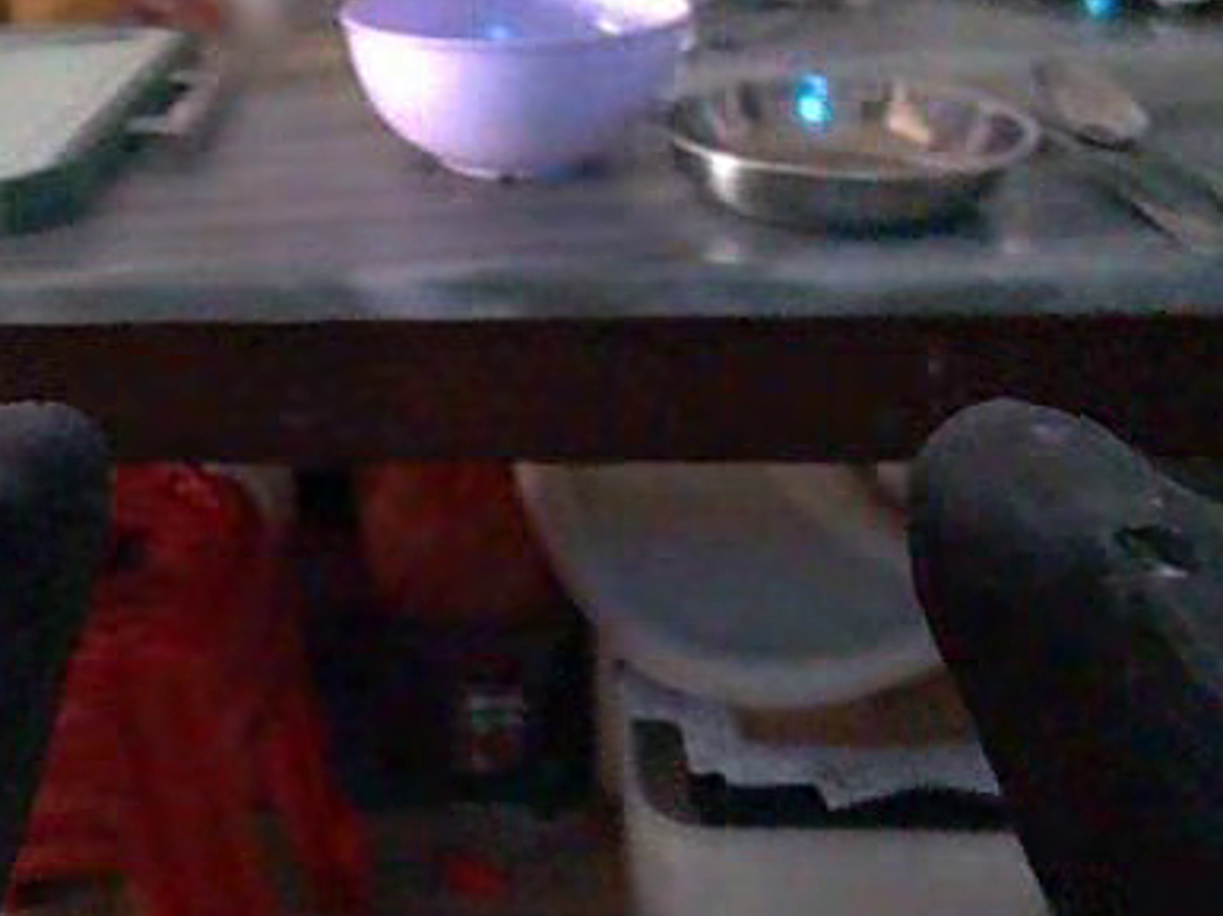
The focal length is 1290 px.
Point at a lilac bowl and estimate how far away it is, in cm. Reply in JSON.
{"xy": [514, 71], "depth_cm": 45.3}
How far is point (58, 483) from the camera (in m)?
0.091
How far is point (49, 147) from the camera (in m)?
0.496
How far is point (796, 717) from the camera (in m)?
0.860
